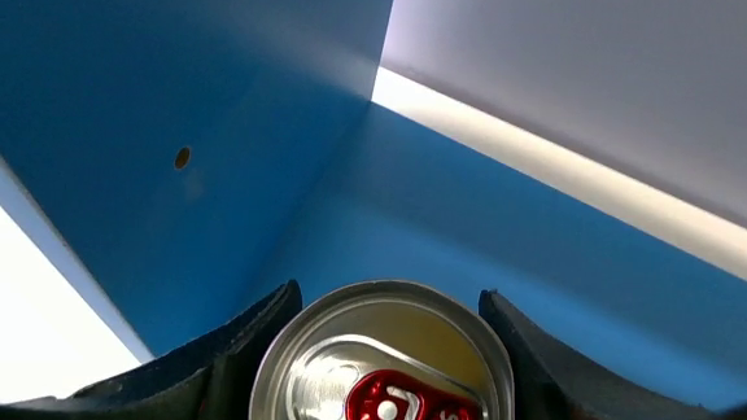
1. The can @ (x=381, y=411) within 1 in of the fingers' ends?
no
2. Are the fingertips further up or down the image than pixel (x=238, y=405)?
up
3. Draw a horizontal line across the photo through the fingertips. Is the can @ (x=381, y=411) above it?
no
